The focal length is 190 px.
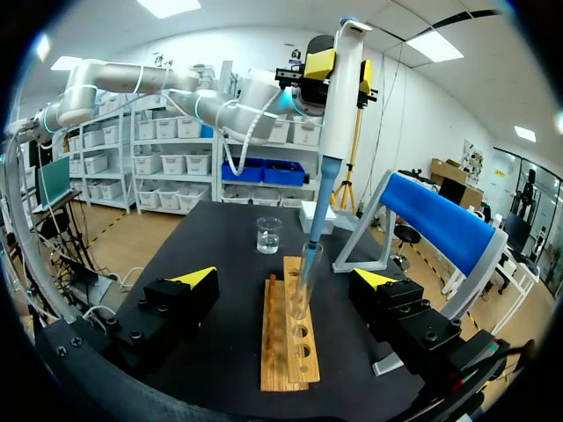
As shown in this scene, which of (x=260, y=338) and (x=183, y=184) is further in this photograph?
(x=183, y=184)

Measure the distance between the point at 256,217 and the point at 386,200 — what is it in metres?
0.467

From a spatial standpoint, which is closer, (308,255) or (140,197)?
(308,255)

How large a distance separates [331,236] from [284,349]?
423 mm

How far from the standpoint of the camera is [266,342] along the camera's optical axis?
0.773 feet

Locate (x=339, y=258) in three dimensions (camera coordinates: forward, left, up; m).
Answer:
(0.441, -0.135, -0.131)

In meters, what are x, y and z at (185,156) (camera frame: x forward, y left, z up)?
(1.820, 1.125, 0.549)

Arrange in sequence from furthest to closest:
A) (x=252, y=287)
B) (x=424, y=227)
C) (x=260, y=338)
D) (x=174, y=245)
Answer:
(x=174, y=245) > (x=252, y=287) > (x=260, y=338) > (x=424, y=227)

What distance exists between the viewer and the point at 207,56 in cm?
170.3

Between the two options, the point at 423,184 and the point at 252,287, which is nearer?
the point at 252,287

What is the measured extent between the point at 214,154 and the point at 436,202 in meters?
1.892

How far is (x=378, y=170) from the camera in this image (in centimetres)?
248.9

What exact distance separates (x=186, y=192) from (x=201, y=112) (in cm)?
178.0

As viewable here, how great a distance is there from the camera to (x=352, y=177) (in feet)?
8.192

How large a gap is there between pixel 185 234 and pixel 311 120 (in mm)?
1505

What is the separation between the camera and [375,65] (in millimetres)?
1869

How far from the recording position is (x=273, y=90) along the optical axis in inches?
12.59

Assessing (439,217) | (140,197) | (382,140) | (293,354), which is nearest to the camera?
(293,354)

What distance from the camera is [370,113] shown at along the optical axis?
2156 mm

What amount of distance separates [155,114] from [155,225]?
4.967ft

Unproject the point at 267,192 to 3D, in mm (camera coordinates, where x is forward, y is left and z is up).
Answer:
(2207, 210, 154)

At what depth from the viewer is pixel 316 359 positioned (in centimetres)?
16.2

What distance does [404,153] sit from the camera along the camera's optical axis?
7.903 feet
